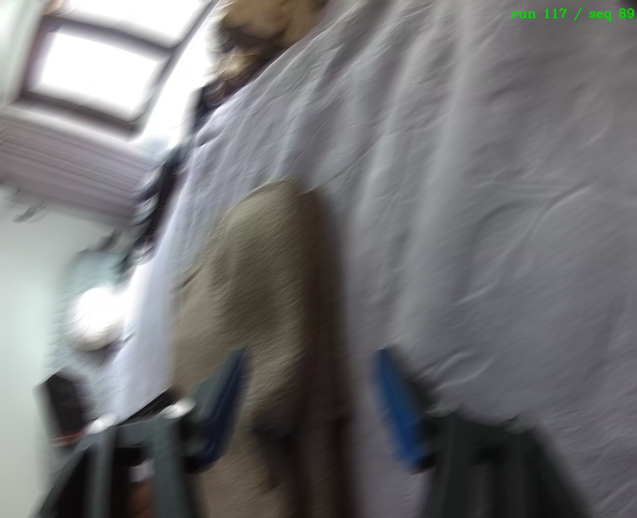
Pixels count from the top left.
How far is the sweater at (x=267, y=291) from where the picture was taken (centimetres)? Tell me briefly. Roughly 17.4 centimeters.
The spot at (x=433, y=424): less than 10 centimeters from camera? yes
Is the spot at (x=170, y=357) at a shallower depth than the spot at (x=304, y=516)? no
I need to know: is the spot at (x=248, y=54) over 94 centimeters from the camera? no
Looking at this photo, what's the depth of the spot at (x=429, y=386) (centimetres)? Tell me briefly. 9.3 centimeters, roughly.
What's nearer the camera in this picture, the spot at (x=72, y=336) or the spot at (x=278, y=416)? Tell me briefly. Should be the spot at (x=278, y=416).
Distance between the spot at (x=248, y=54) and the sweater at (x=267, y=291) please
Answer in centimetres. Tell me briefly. Just about 54.1 centimeters.
